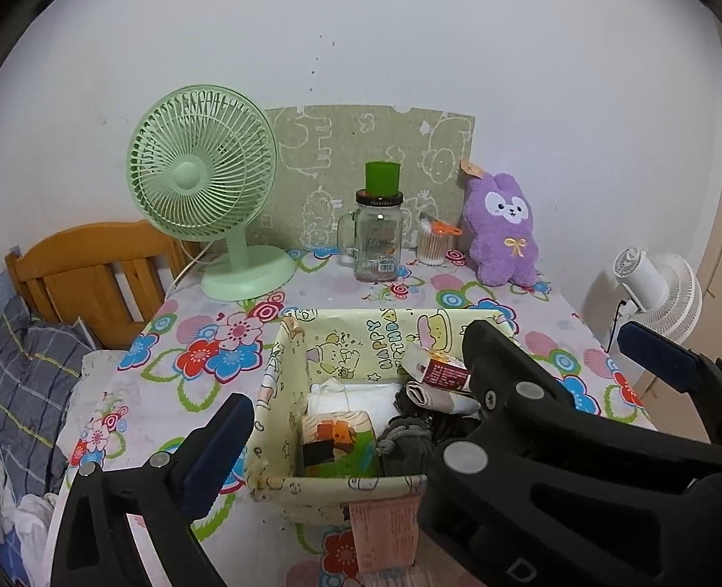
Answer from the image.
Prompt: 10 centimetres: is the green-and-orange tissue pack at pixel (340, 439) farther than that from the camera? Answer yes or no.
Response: yes

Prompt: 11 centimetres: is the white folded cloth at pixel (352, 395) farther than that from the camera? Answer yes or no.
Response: yes

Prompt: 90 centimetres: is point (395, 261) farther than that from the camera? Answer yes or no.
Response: no

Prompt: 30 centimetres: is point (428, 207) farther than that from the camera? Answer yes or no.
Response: yes

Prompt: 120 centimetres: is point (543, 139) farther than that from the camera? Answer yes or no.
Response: no

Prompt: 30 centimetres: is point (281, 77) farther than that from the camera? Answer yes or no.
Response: yes

